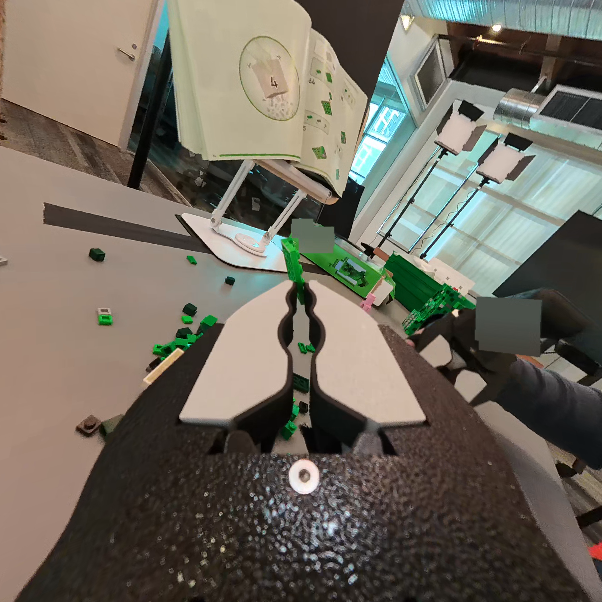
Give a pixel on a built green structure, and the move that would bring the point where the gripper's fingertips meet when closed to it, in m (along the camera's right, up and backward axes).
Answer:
(433, 303), offset (0.323, -0.014, -0.472)

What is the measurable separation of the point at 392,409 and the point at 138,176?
1635 millimetres

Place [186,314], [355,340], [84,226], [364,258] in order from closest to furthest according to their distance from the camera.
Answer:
[355,340] → [186,314] → [84,226] → [364,258]

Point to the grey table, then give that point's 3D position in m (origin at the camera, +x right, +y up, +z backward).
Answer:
(49, 325), at (-0.168, -0.017, -0.169)

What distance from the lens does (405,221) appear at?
445.5cm

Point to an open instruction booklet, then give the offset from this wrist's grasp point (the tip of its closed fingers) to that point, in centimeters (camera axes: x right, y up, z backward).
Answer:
[260,88], offset (-4.9, 24.9, -16.2)

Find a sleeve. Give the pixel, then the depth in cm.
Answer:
[552,401], 33.6 cm

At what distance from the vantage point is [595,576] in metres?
0.26

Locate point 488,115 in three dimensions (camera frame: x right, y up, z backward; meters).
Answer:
(2.628, 2.601, -3.543)

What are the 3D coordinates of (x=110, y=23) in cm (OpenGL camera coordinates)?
(-180.0, 261.7, -238.3)

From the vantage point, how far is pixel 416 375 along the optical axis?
7.6 centimetres

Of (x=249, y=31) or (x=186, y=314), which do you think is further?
(x=249, y=31)

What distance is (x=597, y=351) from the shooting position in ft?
7.12

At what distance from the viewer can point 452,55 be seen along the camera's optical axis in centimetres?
342.4

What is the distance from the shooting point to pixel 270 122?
12.62 inches

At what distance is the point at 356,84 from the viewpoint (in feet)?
1.55

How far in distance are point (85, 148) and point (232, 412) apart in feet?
11.25

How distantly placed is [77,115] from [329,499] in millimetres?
3990

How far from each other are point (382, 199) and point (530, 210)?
6.805 ft

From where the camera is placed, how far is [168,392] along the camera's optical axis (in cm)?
7.0

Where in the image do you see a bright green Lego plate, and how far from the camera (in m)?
(293, 260), 0.133 m

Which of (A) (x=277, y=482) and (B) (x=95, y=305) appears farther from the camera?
(B) (x=95, y=305)

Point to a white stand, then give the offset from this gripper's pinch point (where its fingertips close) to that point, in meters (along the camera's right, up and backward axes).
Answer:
[241, 241], offset (-0.114, 0.105, -0.337)
